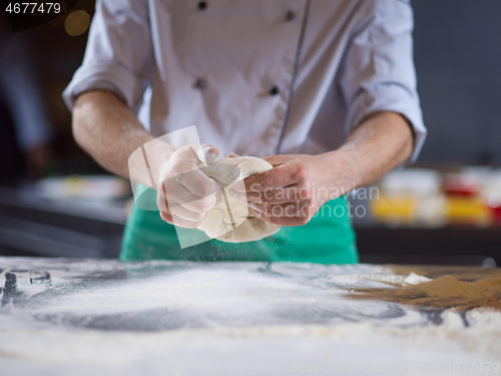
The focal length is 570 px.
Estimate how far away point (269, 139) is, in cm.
93.3
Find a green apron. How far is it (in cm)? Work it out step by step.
Location: (273, 248)
Edge pixels: (124, 238), (355, 242)
Apparent size = √((355 − 124)² + (242 − 238)²) = 231 px
Physical size ≈ 38.6 cm
Distance from the camera = focal length × physical size ÷ apparent size = 570 × 38.6 ÷ 231 = 95.2 cm
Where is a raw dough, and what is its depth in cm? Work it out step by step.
Location: (237, 208)
Edge pixels: (234, 157), (236, 242)
Apparent size = √((236 − 234)² + (242 − 157)²) = 85 px
Physical size ≈ 12.3 cm
Distance from the camera = focal length × physical size ÷ apparent size = 570 × 12.3 ÷ 85 = 82.5 cm
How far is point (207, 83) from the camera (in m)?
0.94
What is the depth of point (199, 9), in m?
0.93
